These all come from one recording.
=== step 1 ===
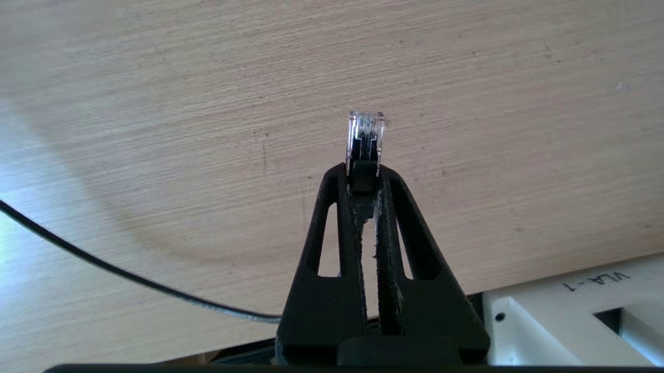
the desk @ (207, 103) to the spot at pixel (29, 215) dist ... 16.3 centimetres
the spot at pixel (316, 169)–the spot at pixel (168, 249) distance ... 13.8 centimetres
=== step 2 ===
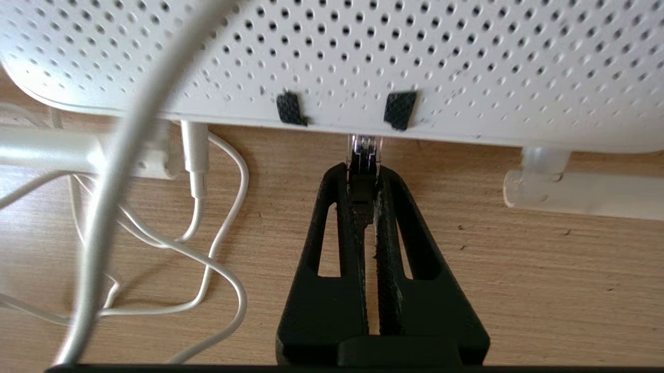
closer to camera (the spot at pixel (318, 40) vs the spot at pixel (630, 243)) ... the spot at pixel (318, 40)
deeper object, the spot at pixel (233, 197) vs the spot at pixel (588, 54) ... the spot at pixel (233, 197)
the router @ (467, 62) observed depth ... 9.4 centimetres
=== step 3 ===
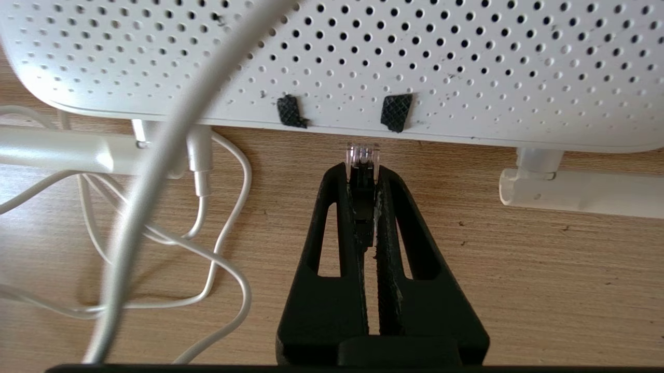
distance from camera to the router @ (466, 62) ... 9.5 centimetres
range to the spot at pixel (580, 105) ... 9.8 centimetres
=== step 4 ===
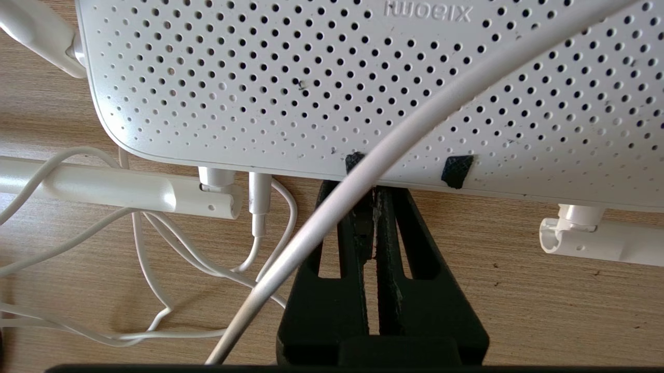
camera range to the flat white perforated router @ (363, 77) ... 10.2 centimetres
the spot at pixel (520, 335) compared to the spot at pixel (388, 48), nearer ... the spot at pixel (388, 48)
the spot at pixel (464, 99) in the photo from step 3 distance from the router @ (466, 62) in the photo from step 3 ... 1.0 centimetres
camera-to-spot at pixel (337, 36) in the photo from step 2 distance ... 9.1 centimetres
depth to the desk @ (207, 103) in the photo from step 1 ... 23.9 centimetres
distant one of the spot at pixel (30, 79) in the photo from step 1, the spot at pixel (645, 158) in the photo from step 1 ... the spot at pixel (645, 158) in the photo from step 1
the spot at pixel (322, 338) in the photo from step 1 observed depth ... 6.8 centimetres
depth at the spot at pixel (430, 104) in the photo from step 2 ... 9.8 centimetres
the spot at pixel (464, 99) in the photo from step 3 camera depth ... 9.9 centimetres
